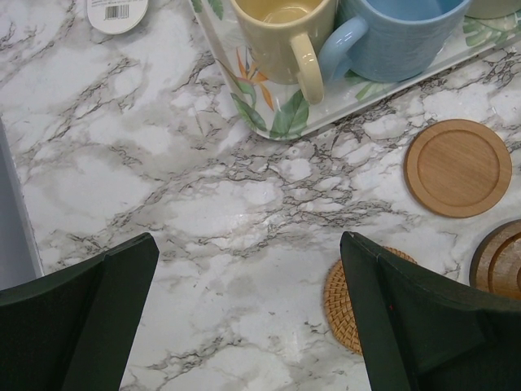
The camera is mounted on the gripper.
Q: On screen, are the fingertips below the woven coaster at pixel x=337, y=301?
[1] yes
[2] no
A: [2]
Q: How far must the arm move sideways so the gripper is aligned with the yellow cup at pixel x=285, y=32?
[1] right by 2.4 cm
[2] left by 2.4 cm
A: [1]
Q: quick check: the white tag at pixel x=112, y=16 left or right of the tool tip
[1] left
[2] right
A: [1]
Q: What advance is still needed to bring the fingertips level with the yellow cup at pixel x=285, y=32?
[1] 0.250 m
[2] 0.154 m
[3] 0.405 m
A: [2]
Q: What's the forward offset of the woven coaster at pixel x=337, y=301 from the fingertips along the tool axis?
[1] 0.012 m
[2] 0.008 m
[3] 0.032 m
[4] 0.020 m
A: [3]
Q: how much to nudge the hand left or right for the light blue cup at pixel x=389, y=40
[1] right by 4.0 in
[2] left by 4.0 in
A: [1]
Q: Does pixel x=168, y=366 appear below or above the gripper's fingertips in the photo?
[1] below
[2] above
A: [1]
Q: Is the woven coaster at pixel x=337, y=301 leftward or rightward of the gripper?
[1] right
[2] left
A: [1]
